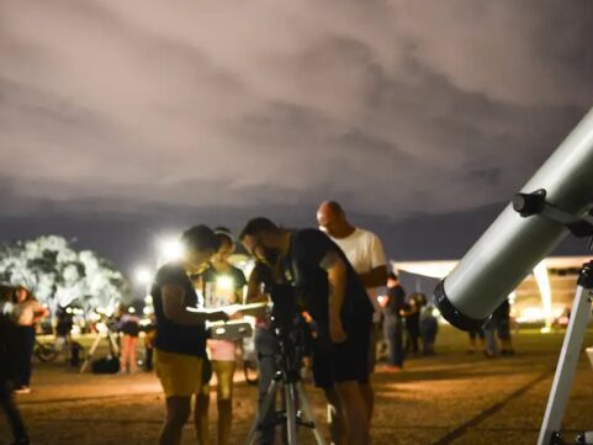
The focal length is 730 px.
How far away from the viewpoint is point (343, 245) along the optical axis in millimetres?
5471

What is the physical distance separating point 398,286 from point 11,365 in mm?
11013

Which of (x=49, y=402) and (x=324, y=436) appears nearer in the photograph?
(x=324, y=436)

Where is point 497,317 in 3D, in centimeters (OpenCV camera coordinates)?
(461, 218, 1639)

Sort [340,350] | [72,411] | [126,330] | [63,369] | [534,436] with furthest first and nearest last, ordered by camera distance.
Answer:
[63,369] > [126,330] > [72,411] > [534,436] > [340,350]

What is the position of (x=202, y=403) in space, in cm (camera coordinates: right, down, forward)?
(-67, 130, 523)

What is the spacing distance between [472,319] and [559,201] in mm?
713

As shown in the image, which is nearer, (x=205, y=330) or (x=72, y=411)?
(x=205, y=330)

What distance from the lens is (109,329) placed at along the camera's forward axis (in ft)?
58.6

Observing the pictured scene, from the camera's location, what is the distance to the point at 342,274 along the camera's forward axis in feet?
15.0

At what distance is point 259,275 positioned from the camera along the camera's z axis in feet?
16.4

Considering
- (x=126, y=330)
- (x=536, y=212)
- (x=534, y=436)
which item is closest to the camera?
(x=536, y=212)

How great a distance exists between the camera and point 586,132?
2.41 m

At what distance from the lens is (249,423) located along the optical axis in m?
7.60

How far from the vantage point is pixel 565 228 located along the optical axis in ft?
8.50

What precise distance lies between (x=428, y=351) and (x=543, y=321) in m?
52.1

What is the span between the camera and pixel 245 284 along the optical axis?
6.28m

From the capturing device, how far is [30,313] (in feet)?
33.8

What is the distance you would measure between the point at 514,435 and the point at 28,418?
5.49 meters

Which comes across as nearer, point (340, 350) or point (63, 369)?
point (340, 350)

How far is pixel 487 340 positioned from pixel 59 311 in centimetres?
1156

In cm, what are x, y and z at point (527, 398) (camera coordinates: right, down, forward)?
(271, 208, 837)

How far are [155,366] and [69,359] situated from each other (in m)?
15.5
